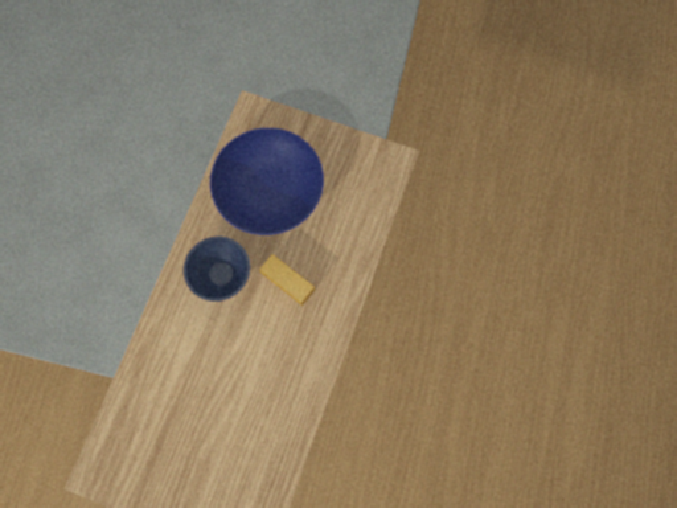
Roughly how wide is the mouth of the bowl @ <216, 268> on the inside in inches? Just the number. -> 3
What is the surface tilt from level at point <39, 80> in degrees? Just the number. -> 0
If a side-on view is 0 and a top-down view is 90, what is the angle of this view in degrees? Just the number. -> 76
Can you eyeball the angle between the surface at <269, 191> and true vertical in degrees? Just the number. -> 90
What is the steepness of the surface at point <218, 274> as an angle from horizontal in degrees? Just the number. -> 1
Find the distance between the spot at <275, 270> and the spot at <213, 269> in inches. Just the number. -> 4
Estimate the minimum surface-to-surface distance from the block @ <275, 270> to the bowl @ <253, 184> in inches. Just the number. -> 1
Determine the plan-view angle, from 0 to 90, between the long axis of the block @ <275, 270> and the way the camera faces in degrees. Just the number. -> 50
